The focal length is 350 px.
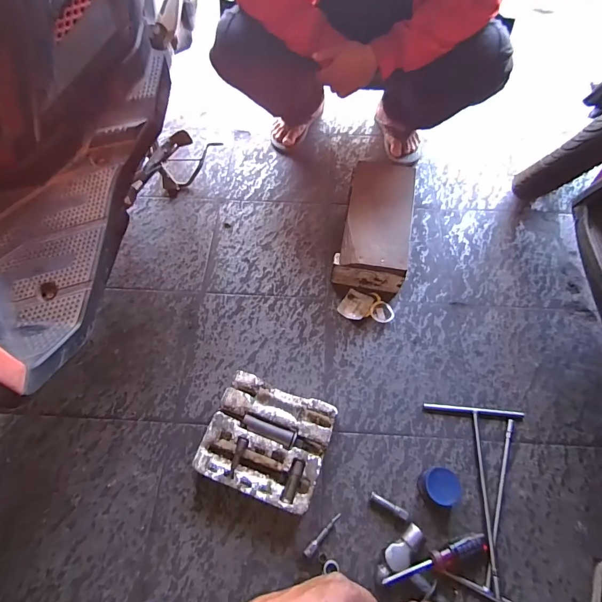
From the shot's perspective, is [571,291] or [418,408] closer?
[418,408]

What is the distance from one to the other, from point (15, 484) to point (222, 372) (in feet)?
1.36

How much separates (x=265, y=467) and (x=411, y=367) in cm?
35.8

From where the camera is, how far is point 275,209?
3.178 feet

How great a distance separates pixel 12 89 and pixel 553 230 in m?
1.15

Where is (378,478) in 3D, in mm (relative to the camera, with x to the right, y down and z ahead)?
(143, 329, 654)

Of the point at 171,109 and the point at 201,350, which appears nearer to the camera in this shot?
the point at 201,350

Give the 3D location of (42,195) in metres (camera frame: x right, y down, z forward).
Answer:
(-0.424, -0.173, 0.580)

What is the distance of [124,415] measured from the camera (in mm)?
712

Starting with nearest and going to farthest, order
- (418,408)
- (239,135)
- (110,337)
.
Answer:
(418,408), (110,337), (239,135)

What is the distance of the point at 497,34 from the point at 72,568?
1263 millimetres

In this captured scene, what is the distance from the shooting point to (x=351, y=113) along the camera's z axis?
3.836 ft

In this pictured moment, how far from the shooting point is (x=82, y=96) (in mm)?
553

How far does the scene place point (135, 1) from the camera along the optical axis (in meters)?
0.57

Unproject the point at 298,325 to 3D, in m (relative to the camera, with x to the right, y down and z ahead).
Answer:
(-0.007, 0.056, 0.802)

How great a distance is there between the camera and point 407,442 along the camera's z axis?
0.68 m

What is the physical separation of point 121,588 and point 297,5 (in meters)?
1.13

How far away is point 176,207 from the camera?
969 mm

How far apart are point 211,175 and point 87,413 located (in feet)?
2.26

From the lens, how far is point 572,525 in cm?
61.0

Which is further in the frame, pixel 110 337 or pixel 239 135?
pixel 239 135

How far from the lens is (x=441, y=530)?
61.5 centimetres

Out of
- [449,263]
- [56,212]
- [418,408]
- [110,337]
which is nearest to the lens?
[56,212]
